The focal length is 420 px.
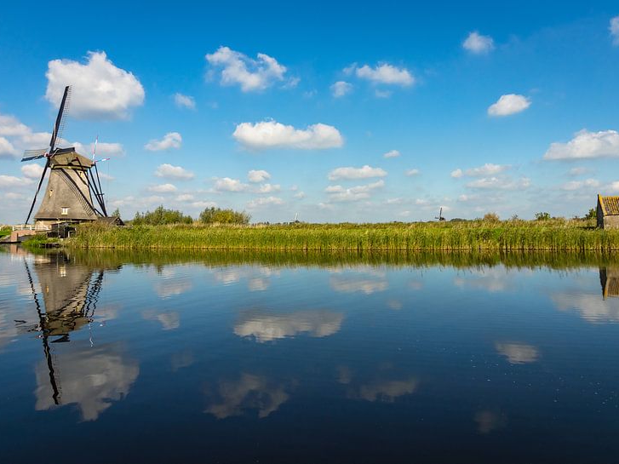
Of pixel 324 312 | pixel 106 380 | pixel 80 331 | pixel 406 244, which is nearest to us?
pixel 106 380

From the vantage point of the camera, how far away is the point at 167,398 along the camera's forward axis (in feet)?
19.1

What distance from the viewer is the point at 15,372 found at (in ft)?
22.8

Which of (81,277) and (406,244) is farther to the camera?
(406,244)

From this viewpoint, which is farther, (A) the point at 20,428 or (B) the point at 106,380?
(B) the point at 106,380

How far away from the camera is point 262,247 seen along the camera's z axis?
3612cm

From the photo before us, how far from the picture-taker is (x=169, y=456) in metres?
4.38

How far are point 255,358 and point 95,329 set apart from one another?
460cm

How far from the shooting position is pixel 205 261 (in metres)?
26.5

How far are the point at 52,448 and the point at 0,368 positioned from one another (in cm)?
357

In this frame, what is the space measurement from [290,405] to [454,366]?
295cm

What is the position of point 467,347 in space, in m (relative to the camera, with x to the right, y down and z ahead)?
(2.98, 2.19, 7.80)

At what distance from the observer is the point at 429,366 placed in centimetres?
682

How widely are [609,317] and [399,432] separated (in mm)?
8164

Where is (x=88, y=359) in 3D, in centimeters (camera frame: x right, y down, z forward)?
(-396, 229, 750)

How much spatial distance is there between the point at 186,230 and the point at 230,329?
109 feet

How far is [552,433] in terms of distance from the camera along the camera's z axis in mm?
4664

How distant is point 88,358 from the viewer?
7.55 metres

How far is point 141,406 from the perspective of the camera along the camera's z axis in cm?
559

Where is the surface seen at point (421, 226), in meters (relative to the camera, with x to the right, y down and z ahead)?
(11.24, -0.50, 41.33)

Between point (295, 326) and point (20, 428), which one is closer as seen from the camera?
point (20, 428)

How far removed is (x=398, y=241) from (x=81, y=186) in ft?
136

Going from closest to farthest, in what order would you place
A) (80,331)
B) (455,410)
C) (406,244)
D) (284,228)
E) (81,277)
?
(455,410), (80,331), (81,277), (406,244), (284,228)
